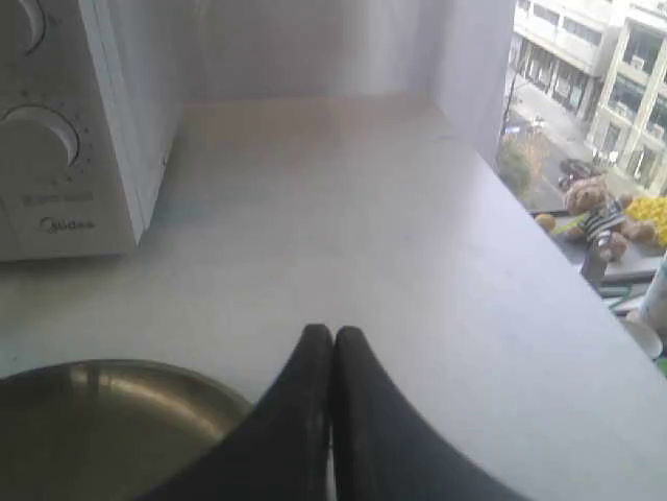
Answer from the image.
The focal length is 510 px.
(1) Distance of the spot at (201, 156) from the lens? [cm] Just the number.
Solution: 58.4
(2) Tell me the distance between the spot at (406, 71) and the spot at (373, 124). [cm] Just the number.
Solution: 21.2
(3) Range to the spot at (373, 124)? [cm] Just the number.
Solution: 66.8
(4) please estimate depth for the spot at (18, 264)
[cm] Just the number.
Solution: 41.7
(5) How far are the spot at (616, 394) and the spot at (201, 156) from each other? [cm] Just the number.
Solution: 45.8
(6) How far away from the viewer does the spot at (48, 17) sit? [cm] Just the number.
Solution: 30.7
